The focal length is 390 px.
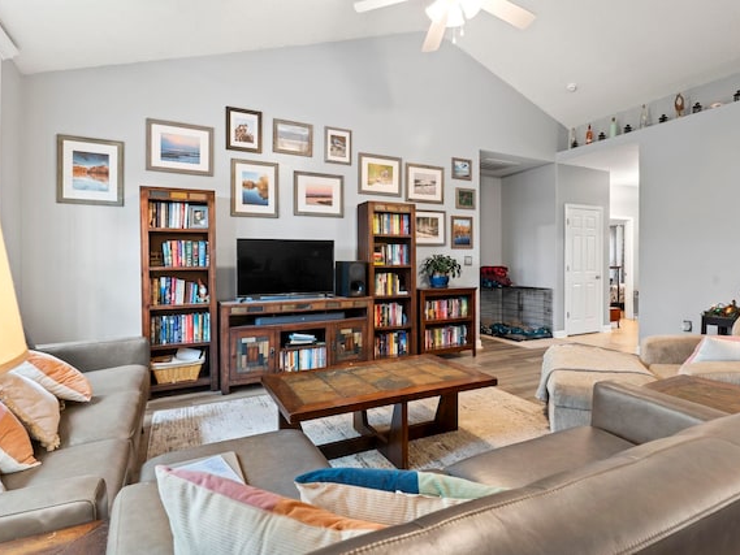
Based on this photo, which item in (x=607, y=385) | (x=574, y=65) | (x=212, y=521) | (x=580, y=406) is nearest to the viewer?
(x=212, y=521)

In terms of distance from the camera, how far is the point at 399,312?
4.37 metres

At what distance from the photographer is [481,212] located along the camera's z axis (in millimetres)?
6687

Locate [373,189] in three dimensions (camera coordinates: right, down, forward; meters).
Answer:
(0.05, -1.02, 4.49)

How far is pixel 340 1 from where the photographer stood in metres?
3.55

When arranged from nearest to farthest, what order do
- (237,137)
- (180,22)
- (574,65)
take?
(180,22)
(237,137)
(574,65)

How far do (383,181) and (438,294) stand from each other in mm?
1476

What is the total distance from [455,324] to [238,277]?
2650 mm

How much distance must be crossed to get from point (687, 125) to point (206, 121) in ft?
16.6

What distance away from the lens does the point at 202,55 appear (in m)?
3.71

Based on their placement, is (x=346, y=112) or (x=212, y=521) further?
(x=346, y=112)

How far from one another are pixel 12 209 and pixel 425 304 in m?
3.79

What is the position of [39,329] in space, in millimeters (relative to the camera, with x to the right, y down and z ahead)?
(-2755, 434, 3321)

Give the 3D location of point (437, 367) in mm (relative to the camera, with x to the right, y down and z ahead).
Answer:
(428, 565, 2461)

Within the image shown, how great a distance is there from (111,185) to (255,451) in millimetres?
3115

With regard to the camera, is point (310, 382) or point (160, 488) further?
point (310, 382)

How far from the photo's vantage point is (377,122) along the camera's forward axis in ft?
14.8

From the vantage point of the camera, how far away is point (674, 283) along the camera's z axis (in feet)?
14.5

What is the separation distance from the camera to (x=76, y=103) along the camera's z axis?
335 centimetres

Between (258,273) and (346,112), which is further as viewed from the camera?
(346,112)

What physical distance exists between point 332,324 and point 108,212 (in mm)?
2193

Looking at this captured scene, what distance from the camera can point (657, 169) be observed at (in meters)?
4.54

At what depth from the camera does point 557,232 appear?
19.0 ft
